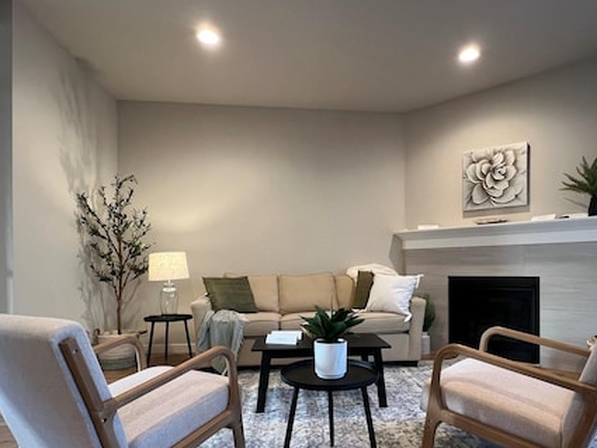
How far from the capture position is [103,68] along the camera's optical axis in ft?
12.9

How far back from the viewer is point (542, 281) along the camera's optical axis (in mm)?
3523

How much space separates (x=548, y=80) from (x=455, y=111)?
0.90m

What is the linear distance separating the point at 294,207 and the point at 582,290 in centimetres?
301

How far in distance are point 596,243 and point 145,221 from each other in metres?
4.44

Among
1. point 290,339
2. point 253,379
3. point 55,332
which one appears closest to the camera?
point 55,332

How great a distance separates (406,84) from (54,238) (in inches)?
134

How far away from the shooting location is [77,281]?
3.58 meters

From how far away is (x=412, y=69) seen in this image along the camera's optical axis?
12.4ft

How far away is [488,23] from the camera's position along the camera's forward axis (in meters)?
3.03

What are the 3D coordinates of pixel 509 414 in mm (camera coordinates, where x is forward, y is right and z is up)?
(1560, 887, -803)

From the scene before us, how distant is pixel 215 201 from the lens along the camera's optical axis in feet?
15.5

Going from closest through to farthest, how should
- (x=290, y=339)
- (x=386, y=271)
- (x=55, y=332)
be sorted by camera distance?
(x=55, y=332)
(x=290, y=339)
(x=386, y=271)

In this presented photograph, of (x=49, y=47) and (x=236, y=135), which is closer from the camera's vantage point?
(x=49, y=47)

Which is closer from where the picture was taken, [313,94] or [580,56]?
[580,56]

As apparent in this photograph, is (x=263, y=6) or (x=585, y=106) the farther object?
(x=585, y=106)

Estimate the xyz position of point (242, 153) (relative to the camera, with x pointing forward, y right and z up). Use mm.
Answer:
(4805, -619, 773)

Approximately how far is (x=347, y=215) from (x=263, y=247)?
1.06 metres

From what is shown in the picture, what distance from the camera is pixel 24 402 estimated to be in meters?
1.41

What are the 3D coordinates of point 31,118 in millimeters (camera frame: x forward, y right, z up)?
(3067, -1836, 707)

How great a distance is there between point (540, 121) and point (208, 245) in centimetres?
364

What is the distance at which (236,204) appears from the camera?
187 inches

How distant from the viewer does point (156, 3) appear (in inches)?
115
